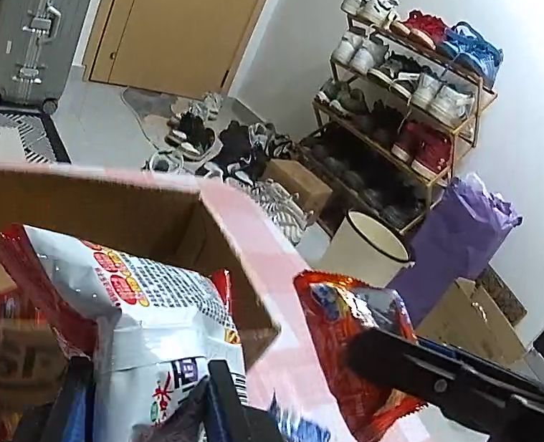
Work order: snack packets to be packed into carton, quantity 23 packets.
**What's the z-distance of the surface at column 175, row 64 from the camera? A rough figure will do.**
around 2.9 m

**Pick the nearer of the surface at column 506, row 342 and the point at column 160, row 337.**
the point at column 160, row 337

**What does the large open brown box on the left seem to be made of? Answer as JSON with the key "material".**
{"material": "cardboard"}

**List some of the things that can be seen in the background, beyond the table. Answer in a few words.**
Shoes, rack, suitcase, door, purple bag, bin

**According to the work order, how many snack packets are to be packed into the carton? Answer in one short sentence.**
The work order calls for 23 packets.

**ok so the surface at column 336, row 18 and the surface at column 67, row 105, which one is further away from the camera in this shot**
the surface at column 336, row 18

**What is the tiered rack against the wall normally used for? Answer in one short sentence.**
It is normally used for storing shoes.

